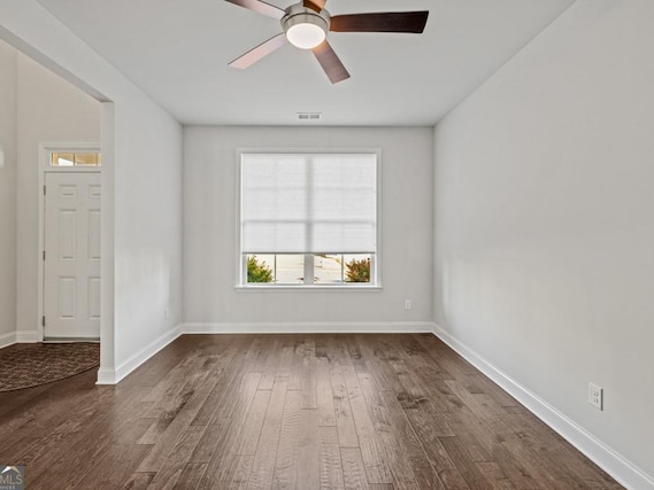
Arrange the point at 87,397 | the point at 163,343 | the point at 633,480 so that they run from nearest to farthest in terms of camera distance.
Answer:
the point at 633,480
the point at 87,397
the point at 163,343

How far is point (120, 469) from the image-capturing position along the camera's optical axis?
2243 millimetres

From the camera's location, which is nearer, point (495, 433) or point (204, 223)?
point (495, 433)

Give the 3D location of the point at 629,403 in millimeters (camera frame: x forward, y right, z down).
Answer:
(2212, 1552, 815)

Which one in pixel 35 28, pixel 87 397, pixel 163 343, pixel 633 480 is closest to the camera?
pixel 633 480

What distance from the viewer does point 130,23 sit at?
291 cm

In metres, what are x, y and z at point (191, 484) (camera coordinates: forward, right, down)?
(2.12, -0.68, 1.21)

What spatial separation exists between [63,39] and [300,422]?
3.13m

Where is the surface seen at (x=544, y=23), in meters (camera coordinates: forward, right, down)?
(2.92, 1.48, -1.51)

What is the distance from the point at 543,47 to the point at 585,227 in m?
1.38

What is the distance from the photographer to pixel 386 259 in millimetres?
5549

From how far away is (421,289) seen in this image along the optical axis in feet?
18.3

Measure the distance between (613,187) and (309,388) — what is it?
8.38 feet

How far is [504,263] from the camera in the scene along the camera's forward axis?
3602mm

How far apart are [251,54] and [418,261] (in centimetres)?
360

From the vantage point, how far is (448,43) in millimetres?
3225

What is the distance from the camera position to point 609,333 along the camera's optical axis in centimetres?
236

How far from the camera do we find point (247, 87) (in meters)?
4.10

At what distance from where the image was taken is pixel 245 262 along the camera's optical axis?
5569mm

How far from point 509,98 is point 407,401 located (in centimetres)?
257

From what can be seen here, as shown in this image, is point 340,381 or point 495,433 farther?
point 340,381

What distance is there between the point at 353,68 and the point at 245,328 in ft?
11.2

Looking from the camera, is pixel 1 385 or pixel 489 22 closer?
pixel 489 22
